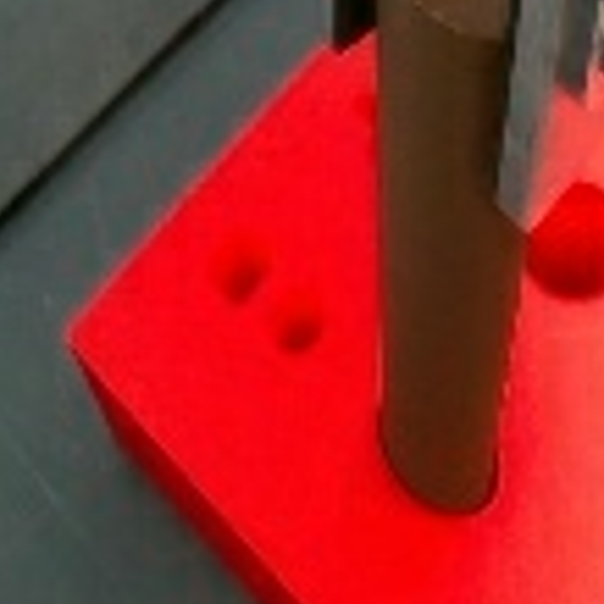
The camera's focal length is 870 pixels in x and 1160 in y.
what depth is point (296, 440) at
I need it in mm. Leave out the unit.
252
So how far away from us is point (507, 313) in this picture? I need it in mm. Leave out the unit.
184
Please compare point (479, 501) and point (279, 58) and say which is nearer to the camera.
point (479, 501)
